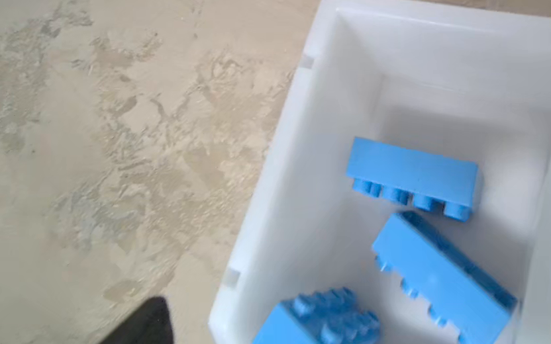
What distance separates pixel (35, 25) from the camera? Report lengths in cm. Round it.
=> 44
need distance pixel (193, 172) to pixel (85, 339)
Report lengths in cm. Round it.
=> 11
How far off is pixel (85, 339) from whoever took this picture? Report lengths in cm. Round it.
=> 33
Is pixel (123, 98) nearer than 90 cm to the camera or not?
=> Yes
Say how far pixel (123, 98) is from pixel (132, 175). Report lengths in cm. Round it.
=> 6
Pixel (398, 46) or pixel (30, 80), which one's closer?
=> pixel (398, 46)
Work out how far pixel (193, 172) is from the camera's viewpoint. Report lengths in cm. Round it.
=> 32
